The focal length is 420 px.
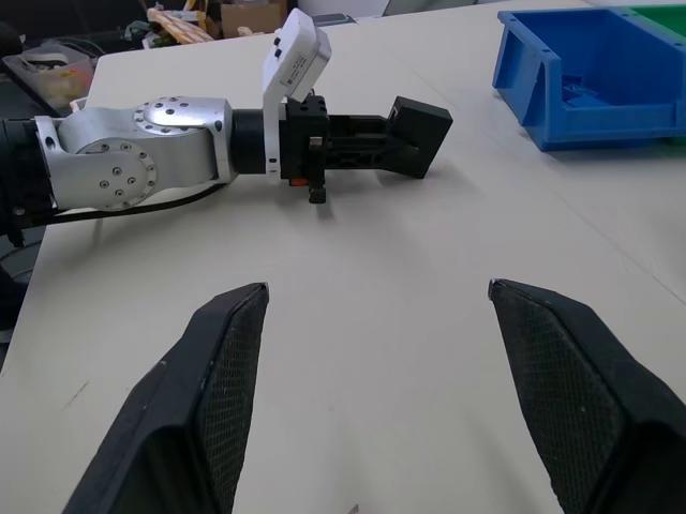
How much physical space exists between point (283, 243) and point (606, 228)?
0.763ft

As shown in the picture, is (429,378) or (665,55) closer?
(429,378)

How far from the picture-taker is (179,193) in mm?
343

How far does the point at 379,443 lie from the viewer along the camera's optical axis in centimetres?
19.5

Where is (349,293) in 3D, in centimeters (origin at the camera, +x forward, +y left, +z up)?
(26.5, -0.8, -2.3)

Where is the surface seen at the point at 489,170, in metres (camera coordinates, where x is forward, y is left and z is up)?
(0.362, -0.130, 0.074)

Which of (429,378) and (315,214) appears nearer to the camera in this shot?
(429,378)

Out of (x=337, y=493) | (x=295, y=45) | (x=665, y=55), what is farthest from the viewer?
(x=665, y=55)

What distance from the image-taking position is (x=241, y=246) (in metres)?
0.298

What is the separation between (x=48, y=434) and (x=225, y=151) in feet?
0.665

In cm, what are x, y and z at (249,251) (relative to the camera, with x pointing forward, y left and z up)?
(29.5, 6.2, 0.4)

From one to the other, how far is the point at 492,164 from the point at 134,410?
1.197 ft

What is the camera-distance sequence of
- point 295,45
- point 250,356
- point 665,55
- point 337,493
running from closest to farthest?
1. point 250,356
2. point 337,493
3. point 295,45
4. point 665,55

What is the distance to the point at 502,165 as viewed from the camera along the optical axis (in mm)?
368

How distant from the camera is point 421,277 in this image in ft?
0.895

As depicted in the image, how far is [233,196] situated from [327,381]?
0.183 meters

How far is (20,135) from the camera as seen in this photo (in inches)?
10.24

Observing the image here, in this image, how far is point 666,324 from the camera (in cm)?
24.0

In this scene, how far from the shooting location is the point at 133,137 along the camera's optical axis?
0.274m

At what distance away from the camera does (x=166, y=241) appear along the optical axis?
0.307 m

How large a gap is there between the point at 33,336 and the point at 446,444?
245 millimetres

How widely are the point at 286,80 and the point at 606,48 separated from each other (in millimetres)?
344

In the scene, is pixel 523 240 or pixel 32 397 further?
pixel 523 240
